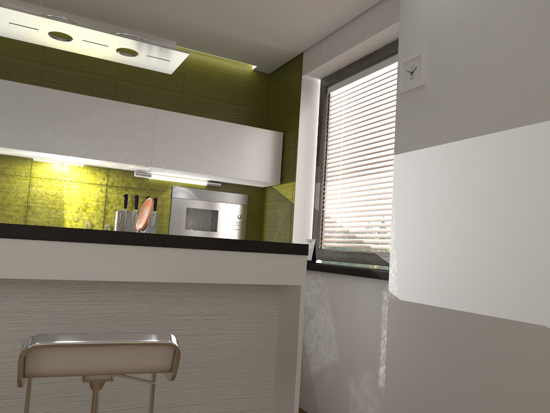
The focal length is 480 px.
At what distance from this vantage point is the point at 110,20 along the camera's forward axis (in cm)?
344

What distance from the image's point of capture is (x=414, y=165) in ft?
7.92

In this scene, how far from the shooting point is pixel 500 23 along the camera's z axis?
204 cm

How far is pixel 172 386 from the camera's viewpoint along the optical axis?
215 cm

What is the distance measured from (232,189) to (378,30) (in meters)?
1.77

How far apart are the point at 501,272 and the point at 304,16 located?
2133 millimetres

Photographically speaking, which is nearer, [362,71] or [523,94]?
[523,94]

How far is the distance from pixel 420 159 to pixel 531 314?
90 cm

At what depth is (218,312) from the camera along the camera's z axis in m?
2.27

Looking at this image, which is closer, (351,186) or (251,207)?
(351,186)

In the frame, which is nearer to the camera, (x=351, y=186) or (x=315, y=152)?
(x=351, y=186)

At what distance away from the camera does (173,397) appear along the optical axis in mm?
2148

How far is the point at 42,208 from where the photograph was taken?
11.1 ft

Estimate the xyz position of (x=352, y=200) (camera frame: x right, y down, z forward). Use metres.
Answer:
(0.55, -0.04, 3.38)

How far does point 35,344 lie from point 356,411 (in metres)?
2.15

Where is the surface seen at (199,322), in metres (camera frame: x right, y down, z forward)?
(-0.35, 0.54, 2.22)

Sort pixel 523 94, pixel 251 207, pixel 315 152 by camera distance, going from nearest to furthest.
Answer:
pixel 523 94 < pixel 315 152 < pixel 251 207

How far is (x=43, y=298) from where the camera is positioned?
75.8 inches

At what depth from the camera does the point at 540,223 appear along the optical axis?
179 centimetres

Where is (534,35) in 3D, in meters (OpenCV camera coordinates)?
(1.03, -0.68, 1.89)

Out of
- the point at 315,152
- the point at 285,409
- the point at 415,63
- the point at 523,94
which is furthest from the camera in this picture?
the point at 315,152

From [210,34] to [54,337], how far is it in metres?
2.87

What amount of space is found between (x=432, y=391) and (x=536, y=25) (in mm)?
1620
